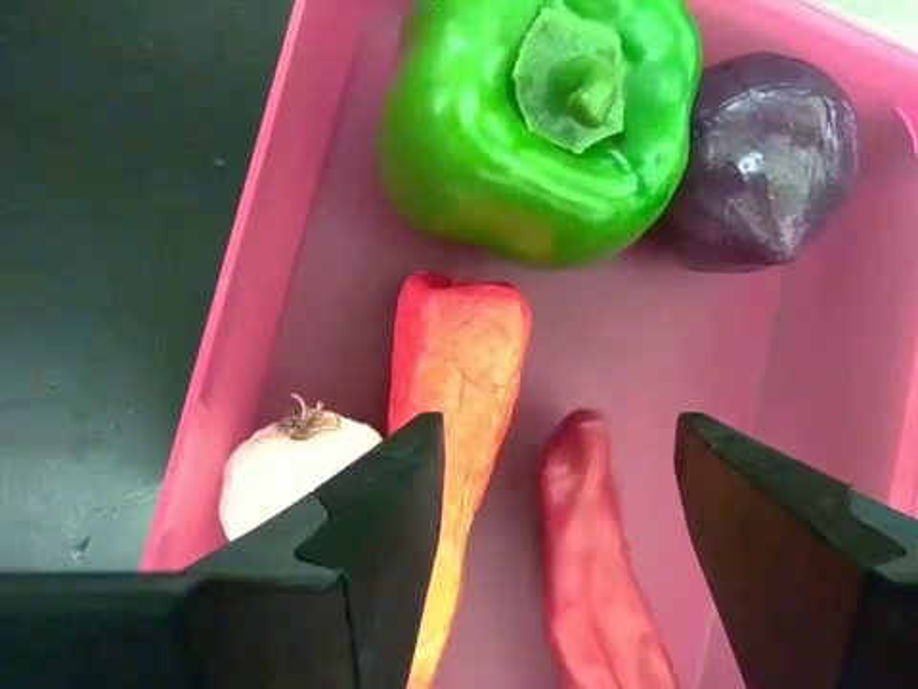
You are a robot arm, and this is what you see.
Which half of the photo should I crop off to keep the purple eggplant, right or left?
left

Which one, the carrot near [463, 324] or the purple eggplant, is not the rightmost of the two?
the carrot

